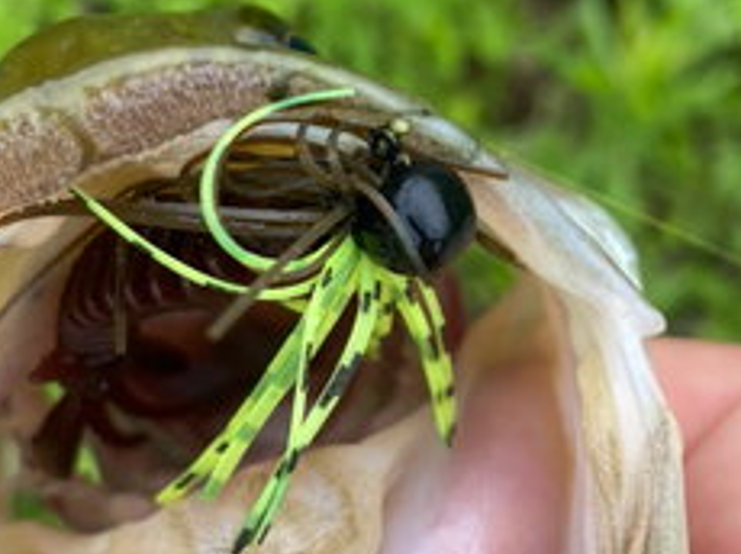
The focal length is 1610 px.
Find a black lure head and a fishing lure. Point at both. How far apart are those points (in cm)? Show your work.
Black lure head: at (417, 217), depth: about 12.8 cm
Fishing lure: at (323, 278), depth: about 13.5 cm
Gap in the image plane: about 0.9 cm
Depth gap = 13.5 - 12.8 = 0.7 cm
Total distance = sqrt(gap in the image plane^2 + depth gap^2) = sqrt(0.9^2 + 0.7^2) = 1.1 cm
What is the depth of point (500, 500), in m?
0.164
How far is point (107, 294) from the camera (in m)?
0.151
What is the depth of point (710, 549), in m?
0.202
